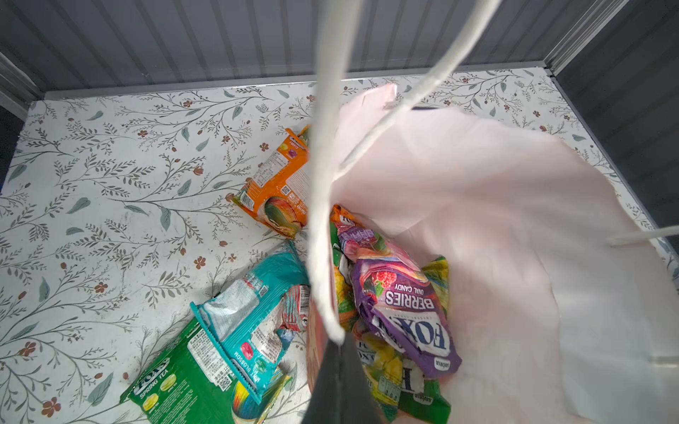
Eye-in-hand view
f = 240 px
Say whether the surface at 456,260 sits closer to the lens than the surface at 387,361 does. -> No
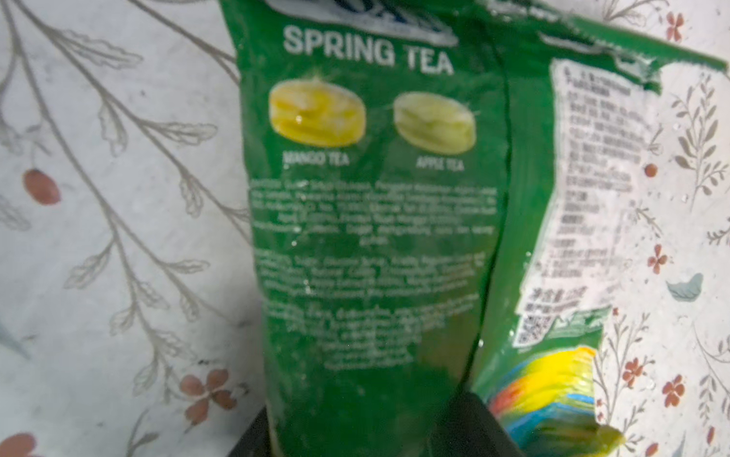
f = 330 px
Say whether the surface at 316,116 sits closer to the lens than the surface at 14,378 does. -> Yes
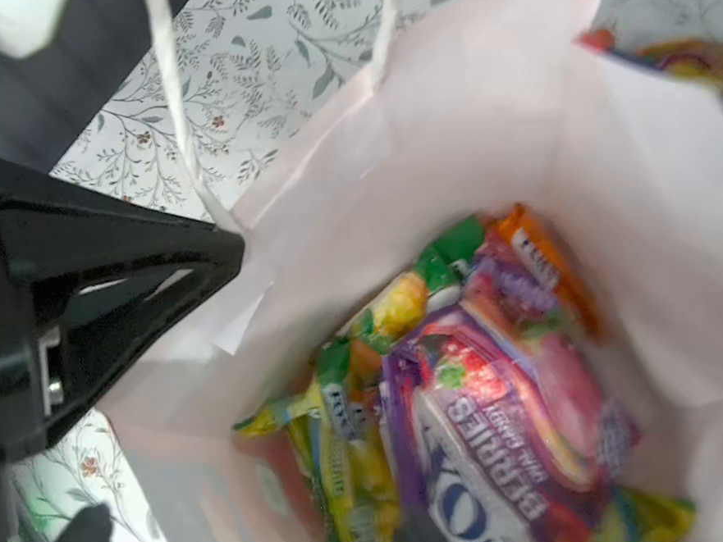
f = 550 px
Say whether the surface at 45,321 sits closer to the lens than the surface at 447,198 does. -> Yes
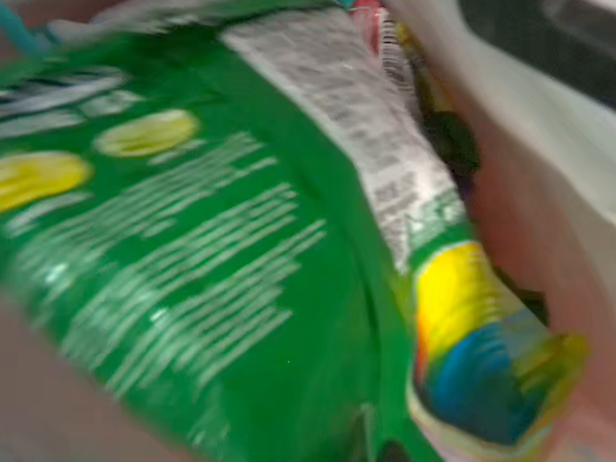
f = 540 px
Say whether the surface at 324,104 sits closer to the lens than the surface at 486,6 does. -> No
